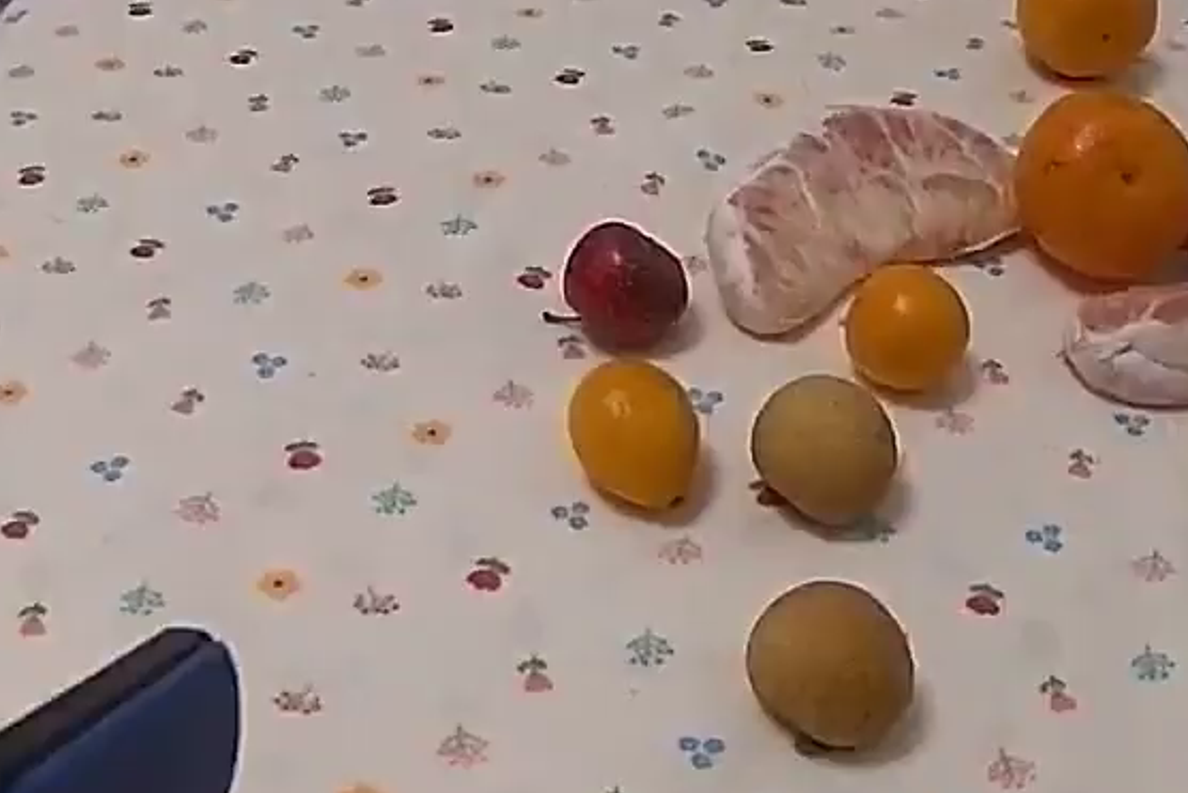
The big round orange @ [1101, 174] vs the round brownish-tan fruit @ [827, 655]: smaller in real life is the round brownish-tan fruit.
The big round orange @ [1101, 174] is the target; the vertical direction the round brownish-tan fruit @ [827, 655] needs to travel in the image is up.
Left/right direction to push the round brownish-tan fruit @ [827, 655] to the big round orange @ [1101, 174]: right.
